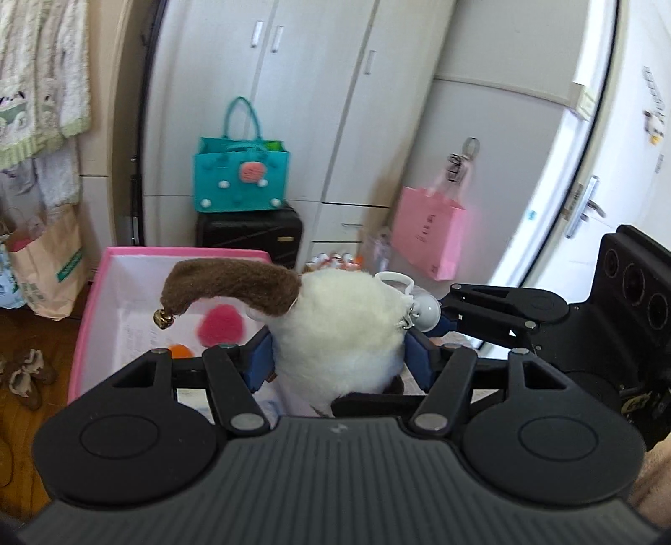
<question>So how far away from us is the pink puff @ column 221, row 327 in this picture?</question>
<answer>14.4 inches</answer>
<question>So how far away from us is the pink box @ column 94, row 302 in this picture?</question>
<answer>9.4 inches</answer>
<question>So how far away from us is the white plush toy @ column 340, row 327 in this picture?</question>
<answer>4.9 inches</answer>
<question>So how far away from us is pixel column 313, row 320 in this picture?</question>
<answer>4.8 inches</answer>
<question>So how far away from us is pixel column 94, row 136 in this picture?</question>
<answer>32.7 inches</answer>
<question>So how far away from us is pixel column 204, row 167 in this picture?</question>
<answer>32.6 inches</answer>
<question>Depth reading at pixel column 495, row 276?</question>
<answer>35.6 inches</answer>
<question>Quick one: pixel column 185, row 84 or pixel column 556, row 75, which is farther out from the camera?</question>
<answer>Pixel column 185, row 84</answer>
